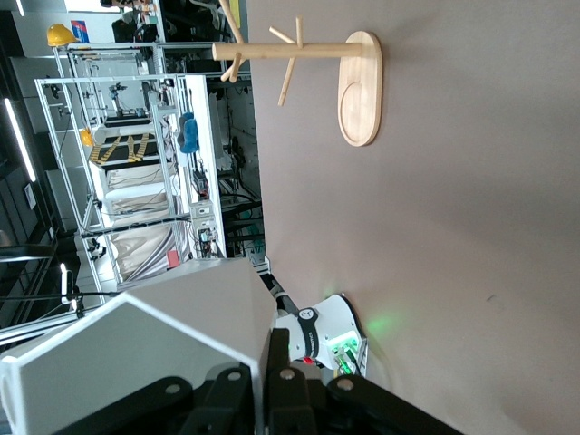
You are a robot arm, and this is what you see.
As far as I can tell, the surface at (238, 271) is 17.7 centimetres from the camera.
Measured from the camera, the surface at (493, 418) is 57.6 centimetres away.
In camera coordinates, the surface at (401, 271) has a depth of 72.7 centimetres.
